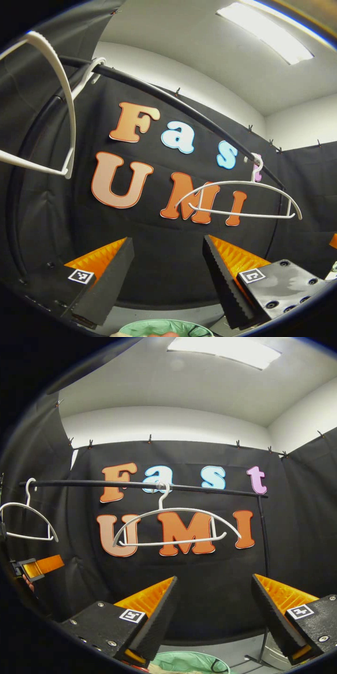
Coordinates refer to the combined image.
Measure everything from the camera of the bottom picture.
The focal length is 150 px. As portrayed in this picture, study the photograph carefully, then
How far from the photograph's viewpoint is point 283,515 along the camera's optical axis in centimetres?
104.2

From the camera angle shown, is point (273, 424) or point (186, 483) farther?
point (273, 424)

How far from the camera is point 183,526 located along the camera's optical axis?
40.03 inches

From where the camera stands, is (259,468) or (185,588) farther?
(259,468)

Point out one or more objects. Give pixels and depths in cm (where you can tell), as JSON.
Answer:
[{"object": "laundry hamper", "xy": [185, 663]}, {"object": "black rail", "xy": [140, 486], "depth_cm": 44.4}, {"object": "light panel", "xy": [224, 349]}]

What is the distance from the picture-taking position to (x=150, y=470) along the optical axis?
108.7 cm

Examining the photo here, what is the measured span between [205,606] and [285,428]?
273.7cm

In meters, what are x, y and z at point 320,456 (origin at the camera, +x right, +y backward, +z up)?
(1.263, -0.718, 0.527)

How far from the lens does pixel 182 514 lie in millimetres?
1026

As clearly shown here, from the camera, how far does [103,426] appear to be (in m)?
1.568

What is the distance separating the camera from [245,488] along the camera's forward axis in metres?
1.114

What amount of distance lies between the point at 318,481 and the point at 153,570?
157.9cm

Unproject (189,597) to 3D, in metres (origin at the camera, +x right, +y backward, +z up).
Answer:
(0.099, -0.867, -0.731)

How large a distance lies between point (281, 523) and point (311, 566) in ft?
1.901

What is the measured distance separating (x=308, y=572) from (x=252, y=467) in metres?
1.267

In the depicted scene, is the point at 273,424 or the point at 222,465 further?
the point at 273,424

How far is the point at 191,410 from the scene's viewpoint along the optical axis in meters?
1.832

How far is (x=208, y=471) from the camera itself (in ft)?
3.676
